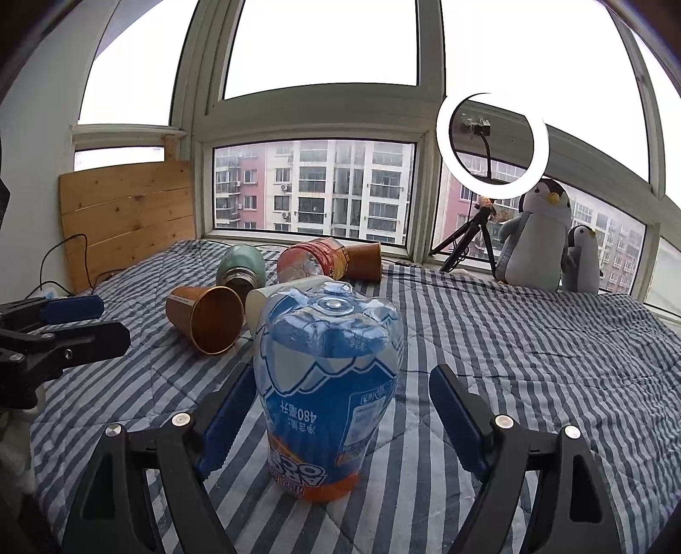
Distance from camera to point <268, 255> minus distance to point <558, 357>: what is it, in meters?
Answer:
about 0.299 m
Is point <386, 419> at a shallower depth than point <278, 204>? Answer yes or no.
Answer:
yes
Please estimate how far point <278, 204> lies from point <196, 336>. Use meters.
Answer:
about 0.569 m
Nearer to camera: point <321, 422>, or point <534, 224>?
Answer:
point <321, 422>
Determine whether point <196, 336> is located at a distance greater than 0.11 m from the camera. Answer yes or no.
Answer:
yes
